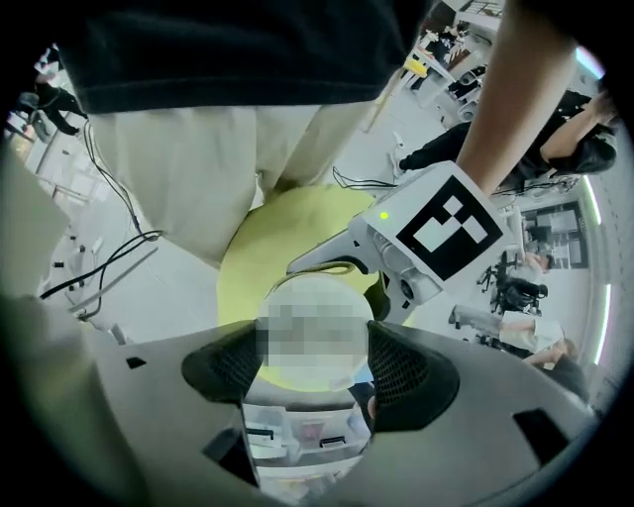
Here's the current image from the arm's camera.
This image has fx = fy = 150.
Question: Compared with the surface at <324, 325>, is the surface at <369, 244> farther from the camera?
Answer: yes

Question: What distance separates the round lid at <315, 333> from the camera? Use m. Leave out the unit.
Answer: 0.081

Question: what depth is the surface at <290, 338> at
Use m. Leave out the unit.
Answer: 0.080

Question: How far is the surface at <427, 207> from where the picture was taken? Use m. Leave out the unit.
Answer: 0.077

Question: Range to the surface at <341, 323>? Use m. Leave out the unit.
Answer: 0.083

